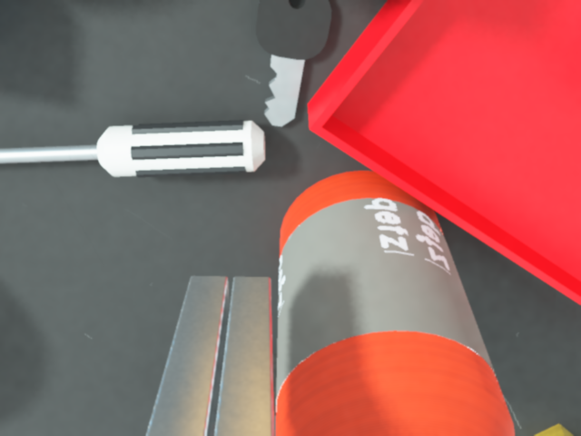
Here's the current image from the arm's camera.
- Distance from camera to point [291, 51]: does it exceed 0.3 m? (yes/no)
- no
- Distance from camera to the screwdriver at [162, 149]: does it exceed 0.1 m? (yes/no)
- yes
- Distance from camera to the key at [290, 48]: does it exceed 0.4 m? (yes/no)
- no
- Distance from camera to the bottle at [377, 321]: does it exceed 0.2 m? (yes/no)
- no
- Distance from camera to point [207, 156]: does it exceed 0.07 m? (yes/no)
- yes
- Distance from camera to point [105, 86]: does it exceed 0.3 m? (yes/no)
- no
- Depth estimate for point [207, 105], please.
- Maybe 0.156 m.
